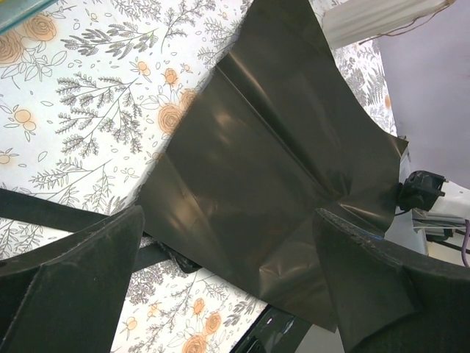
1. In this picture, the dark glossy wrapping paper at [276, 143] is left of the gripper or right?
(a) right
(b) left
a
2. Along the approach direction, how far is the dark glossy wrapping paper at [276, 143] past the fingertips?
(a) 28.0 cm
(b) 60.1 cm
(c) 129.0 cm
a
